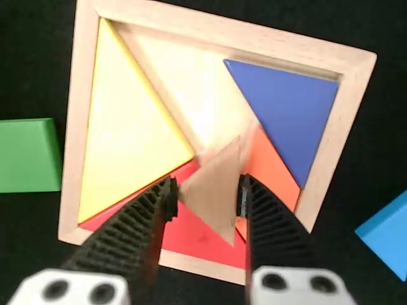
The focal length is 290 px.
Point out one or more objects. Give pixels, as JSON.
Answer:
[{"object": "tan triangle", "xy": [212, 201]}]

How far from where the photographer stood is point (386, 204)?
0.459ft

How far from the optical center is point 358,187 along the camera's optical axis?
139 mm

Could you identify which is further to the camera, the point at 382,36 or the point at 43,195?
the point at 43,195

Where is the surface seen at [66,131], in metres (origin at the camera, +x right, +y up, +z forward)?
(-0.065, 0.008, 0.142)

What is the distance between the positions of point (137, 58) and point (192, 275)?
116mm

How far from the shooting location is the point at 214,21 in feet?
0.396

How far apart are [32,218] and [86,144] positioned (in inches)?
2.25

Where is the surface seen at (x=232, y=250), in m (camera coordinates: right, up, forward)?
(0.016, -0.052, 0.147)

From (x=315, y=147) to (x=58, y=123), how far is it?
4.77 inches

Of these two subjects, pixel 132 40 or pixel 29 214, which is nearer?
pixel 132 40

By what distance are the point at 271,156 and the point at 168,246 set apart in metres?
0.070

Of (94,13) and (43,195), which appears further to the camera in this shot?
(43,195)

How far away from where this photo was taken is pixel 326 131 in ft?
0.428

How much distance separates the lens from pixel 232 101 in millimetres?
132

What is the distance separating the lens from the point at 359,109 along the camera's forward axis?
0.424ft

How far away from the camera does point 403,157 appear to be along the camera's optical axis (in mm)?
133

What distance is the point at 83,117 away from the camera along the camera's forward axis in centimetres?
13.3
